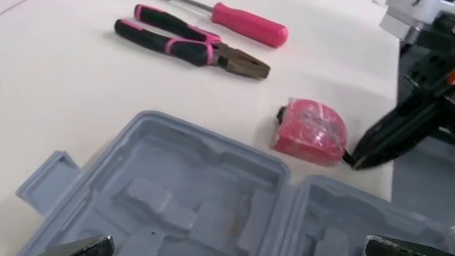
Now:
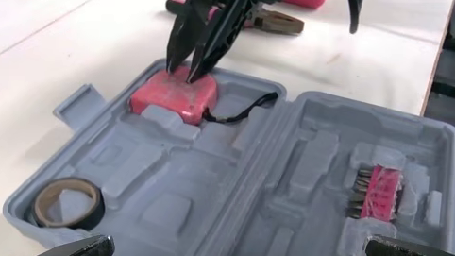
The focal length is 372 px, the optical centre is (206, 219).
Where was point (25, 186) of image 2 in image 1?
out of view
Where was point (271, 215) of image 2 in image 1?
out of view
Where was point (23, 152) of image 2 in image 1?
out of view
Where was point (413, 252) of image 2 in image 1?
on the gripper
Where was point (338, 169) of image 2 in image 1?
out of view
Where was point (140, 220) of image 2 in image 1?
out of view
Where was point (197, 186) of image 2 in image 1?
out of view
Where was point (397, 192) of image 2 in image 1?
out of view
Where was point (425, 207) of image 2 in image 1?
out of view
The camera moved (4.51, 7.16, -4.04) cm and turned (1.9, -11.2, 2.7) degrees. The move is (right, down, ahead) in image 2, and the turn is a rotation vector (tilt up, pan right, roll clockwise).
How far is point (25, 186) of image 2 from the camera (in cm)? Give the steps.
In image 1: out of view, so can't triangulate
Depth ≈ 23.5 cm
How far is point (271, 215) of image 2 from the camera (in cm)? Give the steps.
In image 1: out of view, so can't triangulate
Depth ≈ 22.5 cm
